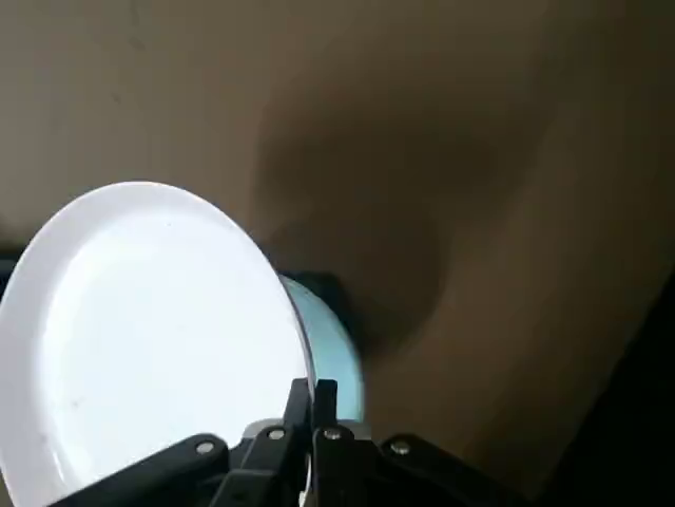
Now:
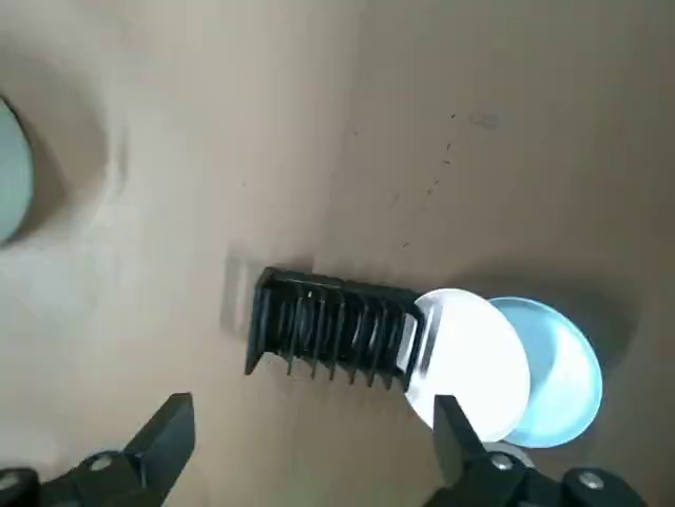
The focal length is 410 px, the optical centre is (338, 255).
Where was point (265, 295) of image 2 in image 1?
out of view
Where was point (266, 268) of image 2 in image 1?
out of view
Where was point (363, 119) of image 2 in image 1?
out of view
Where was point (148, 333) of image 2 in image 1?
out of view
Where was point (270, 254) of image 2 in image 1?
out of view
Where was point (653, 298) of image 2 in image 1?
[459, 249]
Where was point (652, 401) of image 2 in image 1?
[455, 364]
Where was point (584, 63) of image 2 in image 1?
out of view
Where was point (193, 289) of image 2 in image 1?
out of view
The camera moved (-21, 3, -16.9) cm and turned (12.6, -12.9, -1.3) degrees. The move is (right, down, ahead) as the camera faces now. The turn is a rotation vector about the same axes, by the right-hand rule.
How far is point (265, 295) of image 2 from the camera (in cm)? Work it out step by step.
Match in image 1: out of view, so can't triangulate
Estimated depth ≈ 49.9 cm
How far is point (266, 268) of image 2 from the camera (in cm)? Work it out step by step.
Match in image 1: out of view, so can't triangulate
Estimated depth ≈ 54.7 cm
